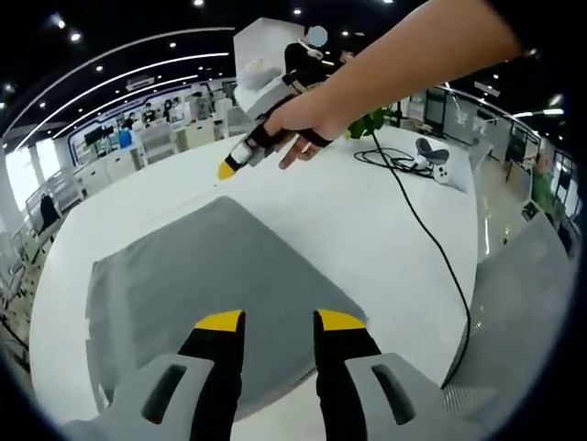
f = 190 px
### Depth to the point at (166, 216), please. (Unit: m)
about 0.384 meters

### distance from camera to the point at (412, 158) in m?
about 0.644 meters

### Next, the distance between the point at (448, 259) and the point at (321, 282). (Unit: m)
about 0.232 meters

### How much farther from the camera is the point at (326, 162) than the point at (448, 259) in m?
about 0.349 meters

### camera to the point at (432, 181) distance pls
(Unit: m)
about 0.484 meters

